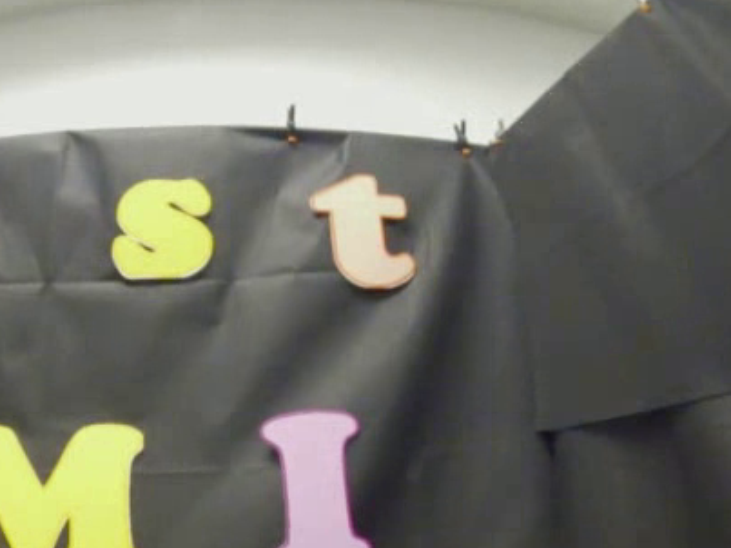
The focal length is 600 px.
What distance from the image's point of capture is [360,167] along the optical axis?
4.115 feet

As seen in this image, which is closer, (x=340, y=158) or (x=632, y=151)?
(x=632, y=151)

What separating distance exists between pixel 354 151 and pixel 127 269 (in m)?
0.581

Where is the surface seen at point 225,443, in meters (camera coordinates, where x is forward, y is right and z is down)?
(0.879, -0.224, 0.310)

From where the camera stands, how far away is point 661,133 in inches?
34.35

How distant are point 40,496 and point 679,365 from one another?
3.338ft

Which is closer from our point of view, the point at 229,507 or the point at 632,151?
the point at 229,507

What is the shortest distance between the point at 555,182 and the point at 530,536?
745mm

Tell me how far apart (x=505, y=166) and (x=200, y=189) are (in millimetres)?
665

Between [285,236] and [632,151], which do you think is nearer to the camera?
[632,151]

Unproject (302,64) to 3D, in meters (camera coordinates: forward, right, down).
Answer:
(1.804, -0.167, -0.794)

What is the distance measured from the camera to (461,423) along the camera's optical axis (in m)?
0.973

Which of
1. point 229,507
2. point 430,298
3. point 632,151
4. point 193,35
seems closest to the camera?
point 229,507

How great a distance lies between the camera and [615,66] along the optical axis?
3.241 feet

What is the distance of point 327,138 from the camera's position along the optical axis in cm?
129.7

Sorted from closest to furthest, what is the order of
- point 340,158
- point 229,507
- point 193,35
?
1. point 229,507
2. point 340,158
3. point 193,35

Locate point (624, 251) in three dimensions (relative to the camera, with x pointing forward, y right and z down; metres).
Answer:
(0.910, 0.435, -0.065)

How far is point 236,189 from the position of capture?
115.4cm

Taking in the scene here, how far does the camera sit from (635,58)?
36.93 inches

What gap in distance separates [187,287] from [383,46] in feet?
4.731

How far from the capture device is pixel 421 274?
3.663 feet

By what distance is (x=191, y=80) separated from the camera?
164.7cm

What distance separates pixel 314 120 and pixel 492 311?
2.136ft
